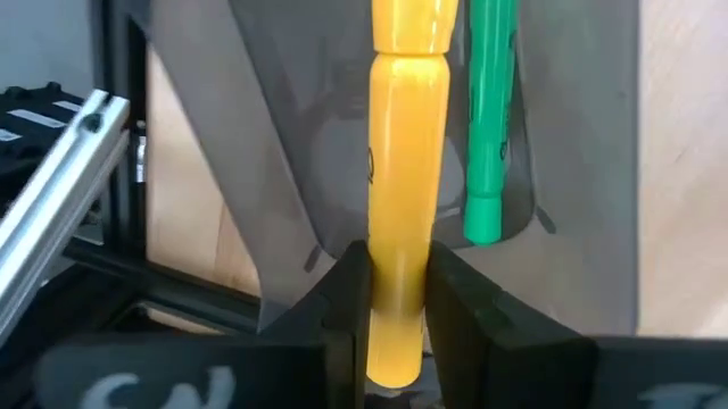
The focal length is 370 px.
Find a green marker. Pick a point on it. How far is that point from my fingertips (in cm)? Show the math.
Where the fingertips would meet: pixel (398, 265), depth: about 10.9 cm
Green marker: pixel (489, 125), depth: about 15.4 cm
Forward = object depth - fingertip depth = 15.4 - 10.9 = 4.5 cm
Right of the fingertips: about 4.3 cm
Down from the fingertips: about -5.1 cm
Distance = sqrt(forward^2 + right^2 + down^2) = sqrt(4.5^2 + 4.3^2 + (-5.1)^2) = 8.0 cm
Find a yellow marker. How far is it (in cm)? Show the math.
Pixel: (399, 170)
Opposite edges: (369, 192), (438, 194)
Size in pixels = sqrt((438 - 369)^2 + (194 - 192)^2) = 69 px
True size: about 1.6 cm
Depth = focal length * true size / size in pixels = 370 * 1.6 / 69 = 8.6 cm
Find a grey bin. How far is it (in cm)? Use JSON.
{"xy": [284, 170], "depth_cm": 19.9}
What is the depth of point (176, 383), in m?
0.035
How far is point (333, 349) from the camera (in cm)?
4.5
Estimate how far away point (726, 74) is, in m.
0.152
